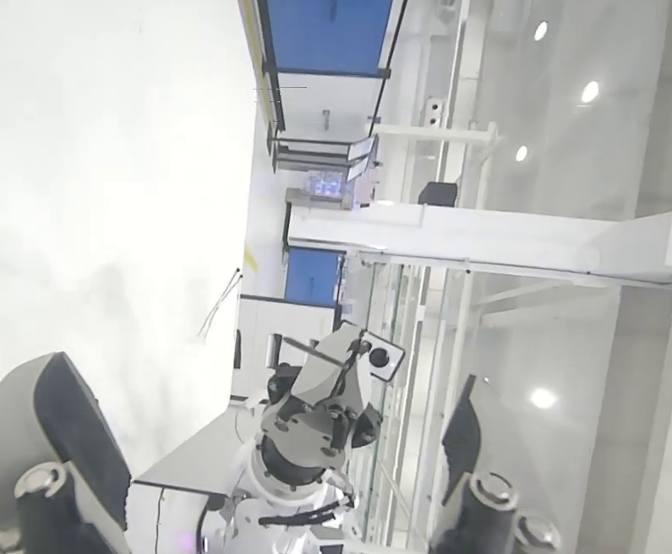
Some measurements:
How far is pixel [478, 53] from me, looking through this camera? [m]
5.373 meters or so.
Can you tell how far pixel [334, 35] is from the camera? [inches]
Looks like 102.3 inches.
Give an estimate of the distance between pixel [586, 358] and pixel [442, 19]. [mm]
My estimate is 4275 millimeters.
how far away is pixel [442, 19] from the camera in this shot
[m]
Pixel [442, 19] sits about 5.470 meters away.
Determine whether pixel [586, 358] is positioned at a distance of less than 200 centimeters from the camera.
no
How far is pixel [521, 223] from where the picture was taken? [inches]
Pixel [521, 223] sits about 147.5 inches away.
